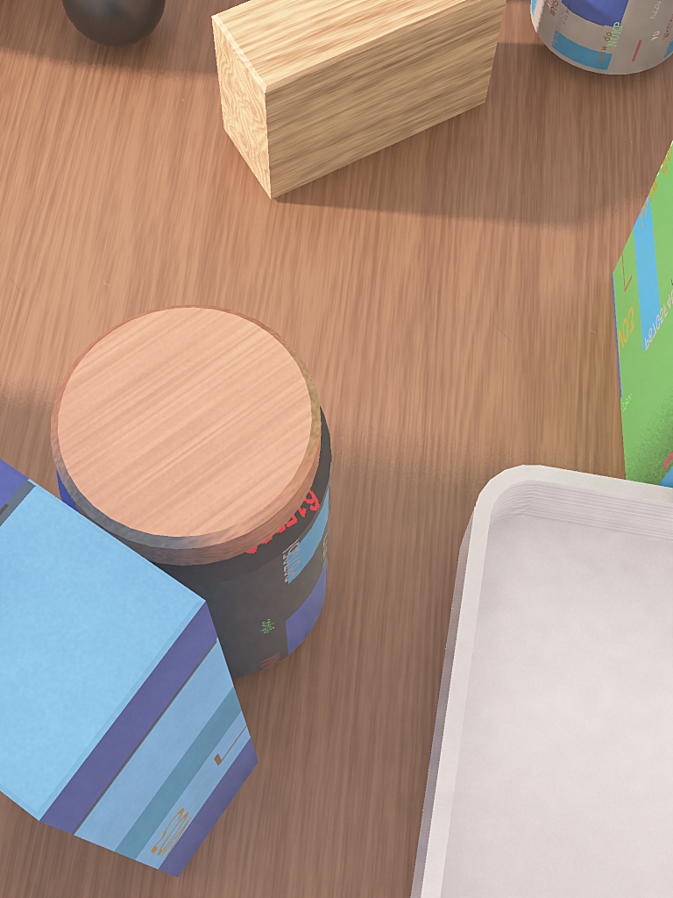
**Question:** Work out which of the block at x=345, y=77 and the jar at x=206, y=467 is closer to the camera.
**Answer:** jar

**Question:** Which one is more in the foreground, the point at x=215, y=704 or the point at x=145, y=885?
**Answer:** point at x=215, y=704

**Question:** how far away is the point at x=129, y=13 from the camera in this shot
Give it in inches. Leave out the unit.
**Answer:** 16.1

**Question:** Would the point at x=322, y=430 be farther from the viewpoint than the point at x=637, y=729? Yes or no?
**Answer:** no

**Question:** how far is it the point at x=672, y=759 to the block at x=345, y=77
Give it in inches. Leave out the unit.
**Answer:** 9.5

**Question:** depth of the point at x=432, y=428
Give it in inches. Leave out the unit.
**Answer:** 14.6

**Question:** 7 inches — is the point at x=672, y=759 closer than that to the camera? Yes or no?
**Answer:** no

